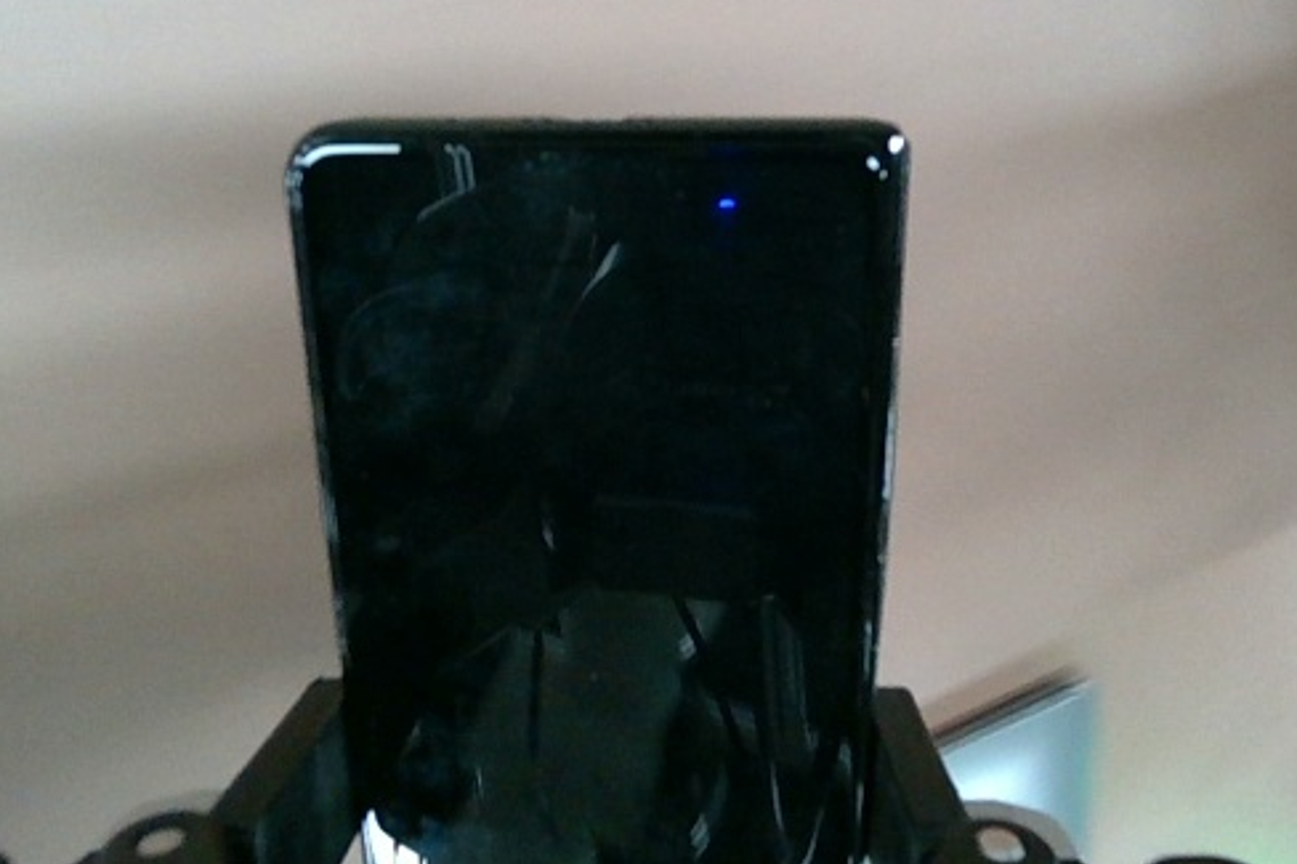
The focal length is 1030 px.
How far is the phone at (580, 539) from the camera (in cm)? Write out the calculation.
True span ≈ 7.0 cm
Endpoints: (330, 539), (883, 539)
Span in pixels = 883 - 330 = 553 px
Distance = focal length × true span / span in pixels = 1030 × 7.0 / 553 = 13.0 cm
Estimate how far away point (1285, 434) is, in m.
0.457
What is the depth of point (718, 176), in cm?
11.5
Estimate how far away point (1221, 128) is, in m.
0.385
